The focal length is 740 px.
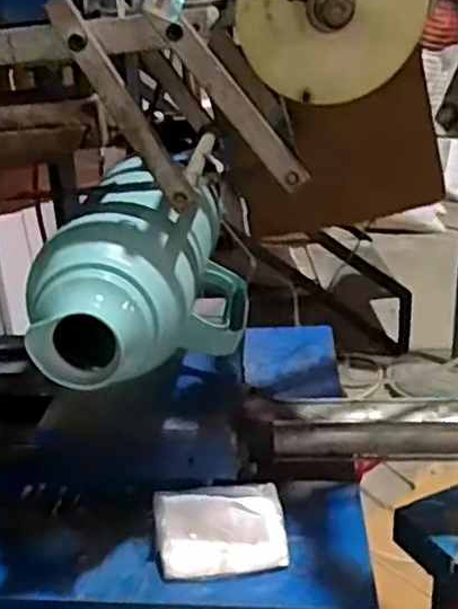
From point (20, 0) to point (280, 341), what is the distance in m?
0.70

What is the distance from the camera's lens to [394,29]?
57.0 centimetres

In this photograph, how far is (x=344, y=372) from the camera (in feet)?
7.85

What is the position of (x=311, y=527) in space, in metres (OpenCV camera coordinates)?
(0.083, 0.226, 0.753)

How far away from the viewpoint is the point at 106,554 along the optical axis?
720 millimetres

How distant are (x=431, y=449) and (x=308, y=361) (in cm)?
28.7

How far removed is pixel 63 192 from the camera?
3.279 ft

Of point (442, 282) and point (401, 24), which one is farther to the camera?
point (442, 282)

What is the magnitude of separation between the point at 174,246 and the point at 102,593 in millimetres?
332

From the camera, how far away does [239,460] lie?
757mm

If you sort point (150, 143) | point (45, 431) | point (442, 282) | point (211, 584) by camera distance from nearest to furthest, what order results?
point (150, 143) → point (211, 584) → point (45, 431) → point (442, 282)

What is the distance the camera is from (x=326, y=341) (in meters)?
1.15

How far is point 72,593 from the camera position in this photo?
674 mm

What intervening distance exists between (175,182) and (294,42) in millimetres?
137

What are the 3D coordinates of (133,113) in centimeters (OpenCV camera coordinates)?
(-7.2, -14.3, 55.6)

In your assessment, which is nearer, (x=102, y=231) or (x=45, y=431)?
(x=102, y=231)

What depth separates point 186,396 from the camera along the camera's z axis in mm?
795

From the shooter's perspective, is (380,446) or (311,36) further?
(380,446)

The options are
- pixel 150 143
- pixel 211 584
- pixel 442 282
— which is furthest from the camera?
pixel 442 282

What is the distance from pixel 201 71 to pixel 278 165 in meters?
0.09

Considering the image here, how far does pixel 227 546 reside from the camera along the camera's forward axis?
68.9cm

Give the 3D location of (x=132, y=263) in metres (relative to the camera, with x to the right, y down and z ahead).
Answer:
(-0.080, -0.033, 0.603)

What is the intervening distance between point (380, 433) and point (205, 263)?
26.0 centimetres
